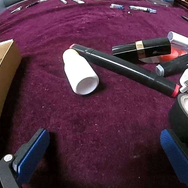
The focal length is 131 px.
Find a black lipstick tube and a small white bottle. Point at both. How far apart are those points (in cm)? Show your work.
Black lipstick tube: at (142, 48), depth ≈ 13.9 cm
Small white bottle: at (82, 74), depth ≈ 11.6 cm
Difference across the image ≈ 7.2 cm
Depth difference = 13.9 - 11.6 = 2.3 cm
Straight-line distance = sqrt(difference across the image^2 + depth difference^2) = sqrt(7.2^2 + 2.3^2) = 7.6 cm
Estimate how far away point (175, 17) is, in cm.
26.1
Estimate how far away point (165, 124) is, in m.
0.113
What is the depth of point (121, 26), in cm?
21.2
